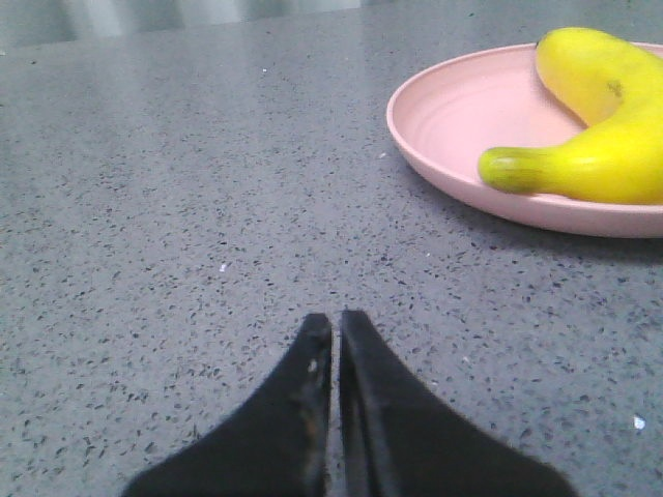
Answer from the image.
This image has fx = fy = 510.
The distance from the camera to pixel <189, 275> exceeds that to pixel <71, 352> by 0.032m.
Judging by eye, pixel <6, 435> is 0.161m from the camera.
The range from the camera to pixel <118, 38> is 0.590m.
Pixel <224, 203> appears at a camera distance of 0.267m.
